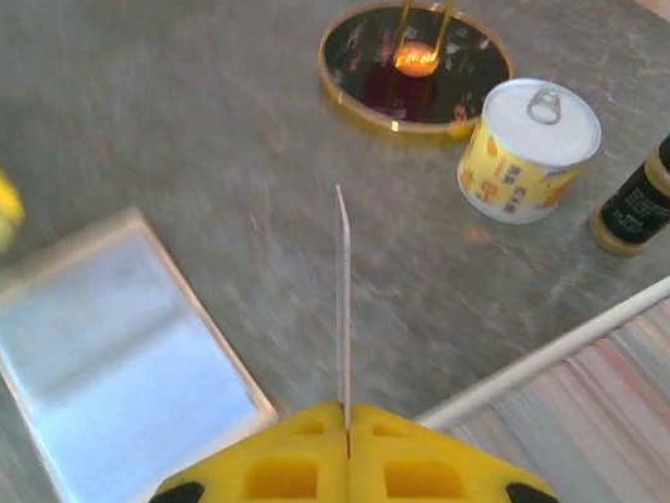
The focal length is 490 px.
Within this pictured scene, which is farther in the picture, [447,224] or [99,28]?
[99,28]

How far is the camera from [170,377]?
267 mm

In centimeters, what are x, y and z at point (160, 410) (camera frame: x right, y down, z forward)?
(-9.0, 8.2, 25.8)

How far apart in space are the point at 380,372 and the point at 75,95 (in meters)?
0.309

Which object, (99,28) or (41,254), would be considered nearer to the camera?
(41,254)

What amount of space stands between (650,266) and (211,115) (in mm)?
331

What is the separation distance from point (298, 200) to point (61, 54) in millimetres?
242

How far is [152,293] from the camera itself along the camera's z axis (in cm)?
29.0

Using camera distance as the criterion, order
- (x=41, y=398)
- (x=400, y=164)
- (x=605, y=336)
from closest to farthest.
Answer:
(x=605, y=336)
(x=41, y=398)
(x=400, y=164)

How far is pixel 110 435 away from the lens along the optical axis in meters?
0.252

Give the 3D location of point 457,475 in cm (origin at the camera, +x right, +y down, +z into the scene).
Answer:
(1.7, 3.1, 6.8)

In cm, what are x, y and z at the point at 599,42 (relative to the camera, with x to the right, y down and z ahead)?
(24.8, -19.5, 44.6)

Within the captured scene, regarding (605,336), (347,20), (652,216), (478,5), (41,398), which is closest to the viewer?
(605,336)

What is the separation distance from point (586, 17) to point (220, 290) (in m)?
0.434

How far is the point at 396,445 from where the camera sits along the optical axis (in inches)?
2.91

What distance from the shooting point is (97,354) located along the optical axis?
10.67 inches

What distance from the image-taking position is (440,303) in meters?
0.304

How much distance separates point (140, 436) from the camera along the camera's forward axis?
0.827 feet

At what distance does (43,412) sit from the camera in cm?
25.7

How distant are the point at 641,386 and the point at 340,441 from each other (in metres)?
0.208

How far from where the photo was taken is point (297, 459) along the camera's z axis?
72 millimetres

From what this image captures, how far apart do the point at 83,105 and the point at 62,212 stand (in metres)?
0.099
